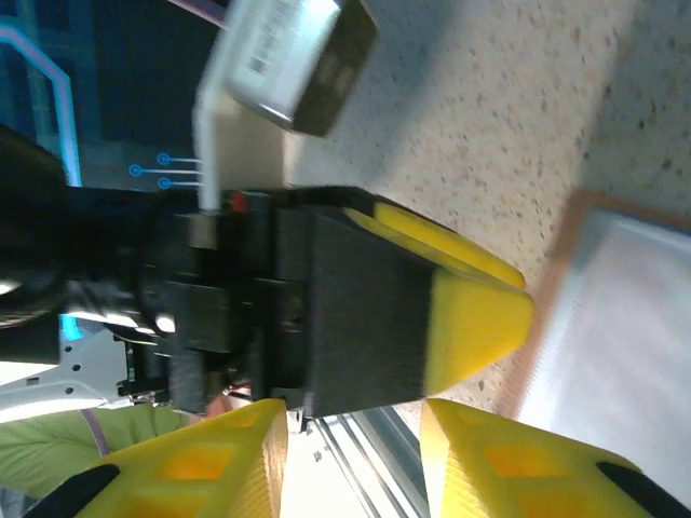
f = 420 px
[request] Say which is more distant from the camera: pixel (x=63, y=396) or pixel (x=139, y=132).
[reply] Pixel (x=139, y=132) is the farther one.
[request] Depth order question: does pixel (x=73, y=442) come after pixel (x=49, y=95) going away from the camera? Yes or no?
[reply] yes
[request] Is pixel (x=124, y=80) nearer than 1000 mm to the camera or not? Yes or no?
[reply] yes
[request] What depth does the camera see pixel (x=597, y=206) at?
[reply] Its depth is about 145 mm.
